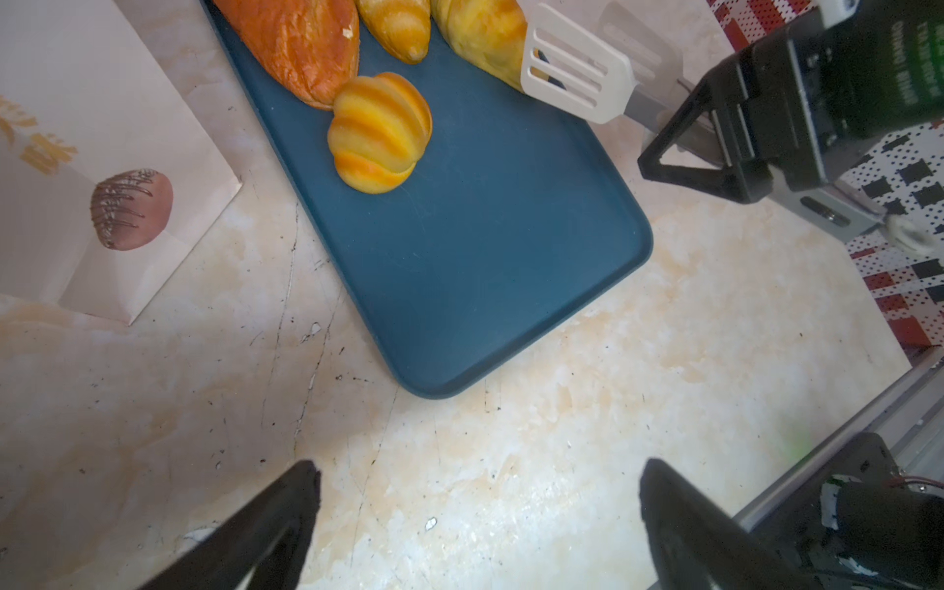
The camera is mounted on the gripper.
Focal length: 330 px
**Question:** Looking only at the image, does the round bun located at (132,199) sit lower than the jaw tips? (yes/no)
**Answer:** No

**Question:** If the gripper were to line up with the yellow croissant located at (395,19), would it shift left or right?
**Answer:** Left

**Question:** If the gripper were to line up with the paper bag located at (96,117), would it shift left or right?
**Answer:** Left

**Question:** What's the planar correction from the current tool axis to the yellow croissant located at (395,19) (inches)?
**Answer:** 2.6 inches left, 5.9 inches up

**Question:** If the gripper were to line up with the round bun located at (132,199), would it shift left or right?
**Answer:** Left

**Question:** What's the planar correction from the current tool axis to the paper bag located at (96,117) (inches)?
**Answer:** 6.3 inches left, 3.4 inches up

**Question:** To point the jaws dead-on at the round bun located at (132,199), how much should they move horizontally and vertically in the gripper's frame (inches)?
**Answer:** 7.0 inches left, 2.0 inches up

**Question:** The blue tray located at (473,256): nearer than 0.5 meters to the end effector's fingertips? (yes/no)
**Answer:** Yes

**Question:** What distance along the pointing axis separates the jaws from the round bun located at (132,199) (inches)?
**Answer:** Around 4.5 inches

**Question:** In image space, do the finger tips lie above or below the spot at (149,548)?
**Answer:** Above

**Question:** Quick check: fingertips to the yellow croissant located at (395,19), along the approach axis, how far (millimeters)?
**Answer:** Around 273 millimeters

